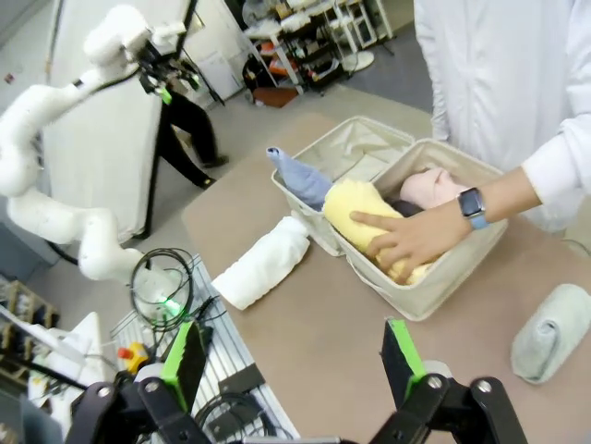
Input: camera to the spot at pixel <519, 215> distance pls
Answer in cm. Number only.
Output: 57
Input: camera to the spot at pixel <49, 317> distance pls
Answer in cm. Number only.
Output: 275
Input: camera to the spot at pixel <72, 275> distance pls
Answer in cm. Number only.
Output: 324
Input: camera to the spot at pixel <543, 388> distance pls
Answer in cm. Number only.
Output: 38
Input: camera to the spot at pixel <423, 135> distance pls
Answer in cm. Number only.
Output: 213
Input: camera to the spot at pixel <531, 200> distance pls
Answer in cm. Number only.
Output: 38
